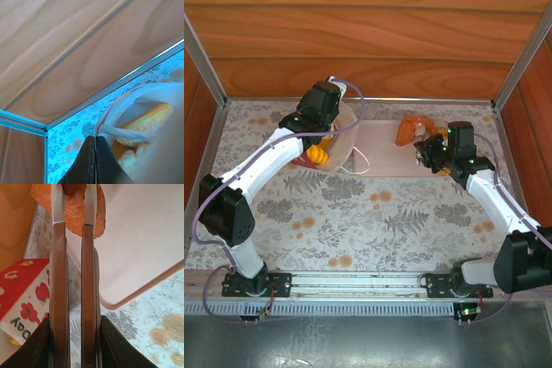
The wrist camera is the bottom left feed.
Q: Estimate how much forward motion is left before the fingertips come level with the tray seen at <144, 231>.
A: 16.9 centimetres
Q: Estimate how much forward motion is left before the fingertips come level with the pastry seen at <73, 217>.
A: 8.3 centimetres
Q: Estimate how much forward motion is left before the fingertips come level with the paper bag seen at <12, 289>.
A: 18.7 centimetres
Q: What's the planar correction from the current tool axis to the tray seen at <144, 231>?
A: Right: 10.8 centimetres, up: 1.5 centimetres
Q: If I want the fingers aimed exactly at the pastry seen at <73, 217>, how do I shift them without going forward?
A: Left: 0.0 centimetres, up: 4.9 centimetres
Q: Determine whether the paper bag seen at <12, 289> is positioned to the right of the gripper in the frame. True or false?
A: False
